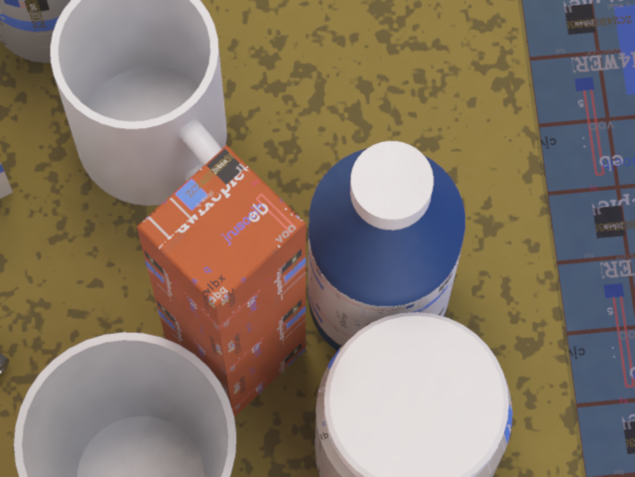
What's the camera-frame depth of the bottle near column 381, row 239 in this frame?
31.6 in

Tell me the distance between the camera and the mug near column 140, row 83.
38.0 in

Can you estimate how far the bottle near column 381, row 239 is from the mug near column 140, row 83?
8.0 in

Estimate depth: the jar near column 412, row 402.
32.5 in

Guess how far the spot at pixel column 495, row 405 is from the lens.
32.5 in

